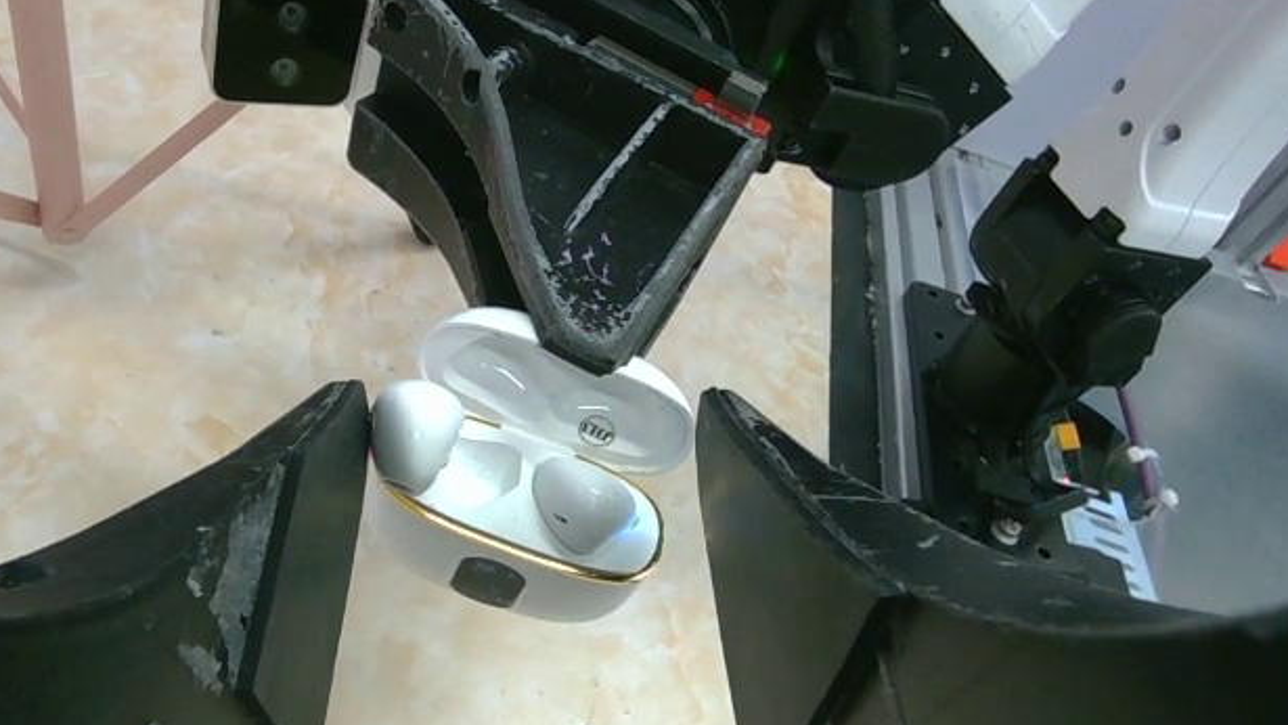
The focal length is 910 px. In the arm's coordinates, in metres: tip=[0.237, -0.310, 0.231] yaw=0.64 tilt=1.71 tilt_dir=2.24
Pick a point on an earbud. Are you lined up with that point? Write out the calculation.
Earbud: pixel (581, 493)
Going straight down, the gripper lands at: (512, 456)
Offset right in the picture ≈ 0.012 m
Offset up in the picture ≈ -0.006 m
Picture right, in the arm's axes = (cos(yaw), sin(yaw)) = (cos(0.64), sin(0.64)) = (0.802, 0.597)
Picture up, in the arm's axes = (-sin(yaw), cos(yaw)) = (-0.597, 0.802)
Move = offset right × picture right + offset up × picture up = 0.012 × (0.802, 0.597) + (-0.006) × (-0.597, 0.802) = (0.013, 0.002) m
New position = tip + move = (0.237, -0.310) + (0.013, 0.002) = (0.250, -0.308) m
Length of the move = √(0.013² + 0.002²) = 0.013 m
Lined up (within 0.02 m)? 0.013 < 0.02, so yes
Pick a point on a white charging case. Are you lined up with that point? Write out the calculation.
White charging case: pixel (463, 531)
Going straight down, the gripper lands at: (512, 456)
Offset right in the picture ≈ -0.007 m
Offset up in the picture ≈ -0.012 m
Picture right, in the arm's axes = (cos(yaw), sin(yaw)) = (cos(0.64), sin(0.64)) = (0.802, 0.597)
Picture up, in the arm's axes = (-sin(yaw), cos(yaw)) = (-0.597, 0.802)
Move = offset right × picture right + offset up × picture up = -0.007 × (0.802, 0.597) + (-0.012) × (-0.597, 0.802) = (0.002, -0.014) m
New position = tip + move = (0.237, -0.310) + (0.002, -0.014) = (0.239, -0.324) m
Length of the move = √(0.002² + (-0.014)²) = 0.014 m
Lined up (within 0.02 m)? 0.014 < 0.02, so yes
